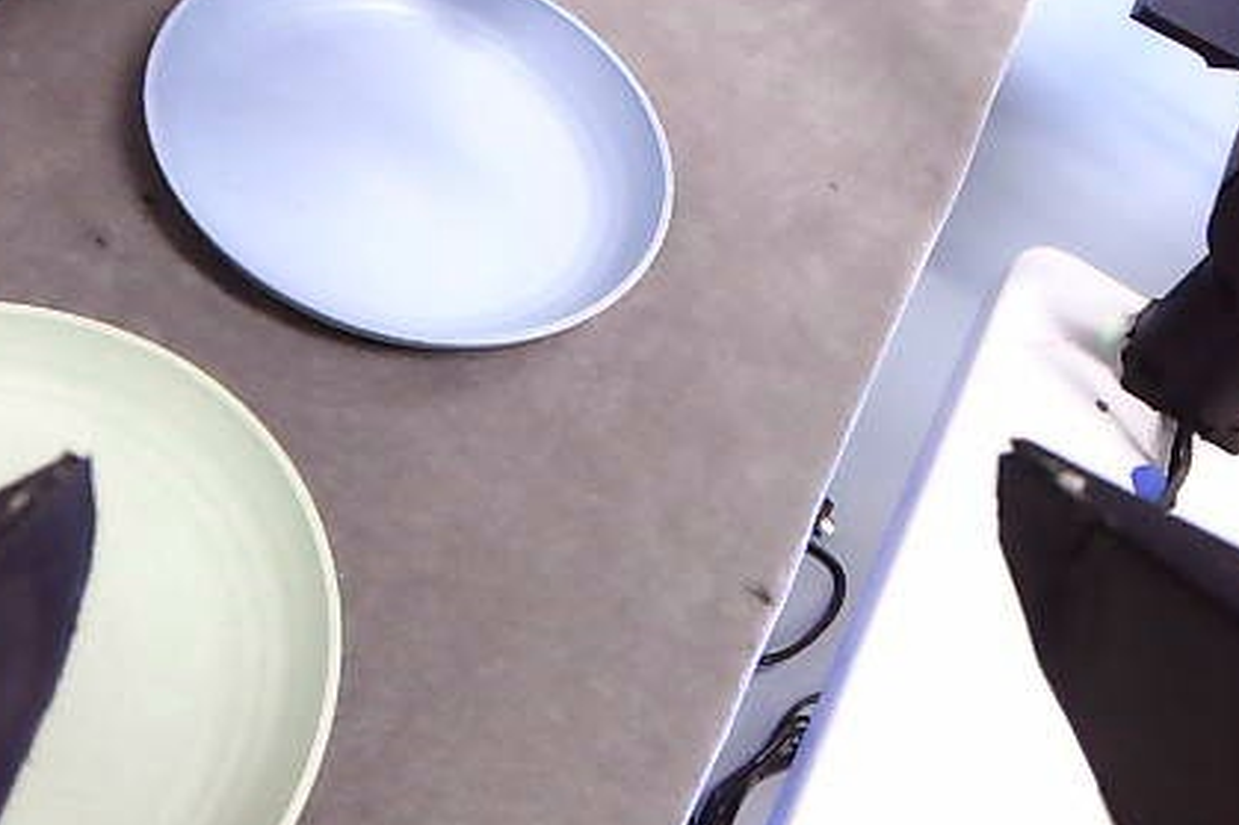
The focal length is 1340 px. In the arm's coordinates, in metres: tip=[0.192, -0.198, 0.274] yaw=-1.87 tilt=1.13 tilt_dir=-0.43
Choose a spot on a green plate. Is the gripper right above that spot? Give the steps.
Green plate: pixel (187, 604)
Spot straight below the gripper: below the picture
Error right in the picture ≈ -0.036 m
Error up in the picture ≈ 0.108 m
Picture right, in the arm's axes = (cos(yaw), sin(yaw)) = (cos(-1.87), sin(-1.87)) = (-0.295, -0.956)
Picture up, in the arm's axes = (-sin(yaw), cos(yaw)) = (0.956, -0.295)
Move = error right · picture right + error up · picture up = -0.036 · (-0.295, -0.956) + 0.108 · (0.956, -0.295) = (0.114, 0.003) m
Target = tip + move = (0.192, -0.198) + (0.114, 0.003) = (0.306, -0.195) m
Length of the move = √(0.114² + 0.003²) = 0.114 m
Lined up (within 0.02 m)? 0.114 ≥ 0.02, so no
